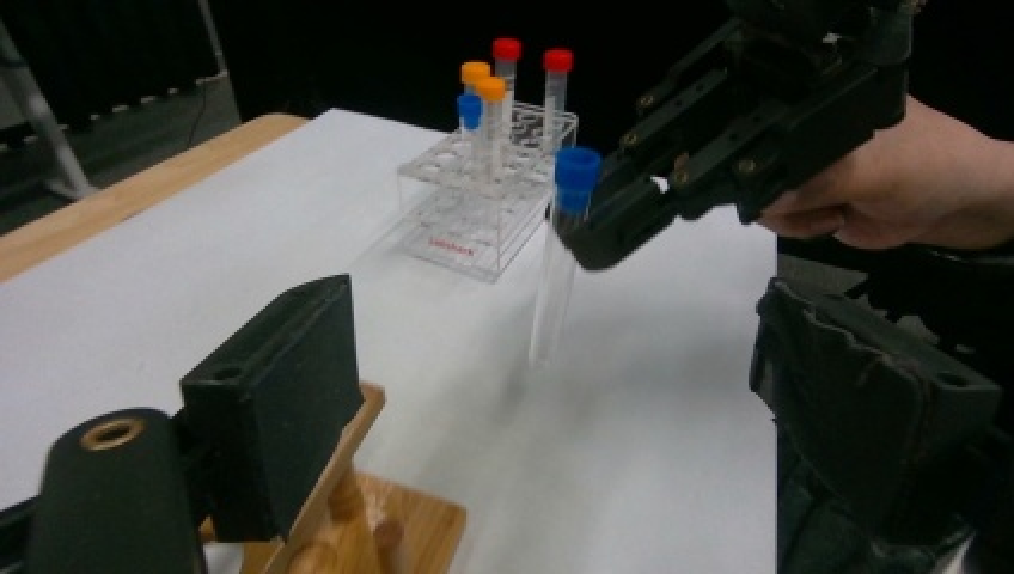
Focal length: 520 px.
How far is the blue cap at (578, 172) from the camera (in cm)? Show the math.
Real size ≈ 2.3 cm
Edges: (578, 147), (578, 211)
Size in the image = 211 - 147 = 64 px
Distance from the camera = focal length × real size / size in the image = 520 × 2.3 / 64 = 18.7 cm
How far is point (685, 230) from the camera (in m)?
0.446
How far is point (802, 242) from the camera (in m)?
1.284
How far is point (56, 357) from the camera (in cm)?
30.7
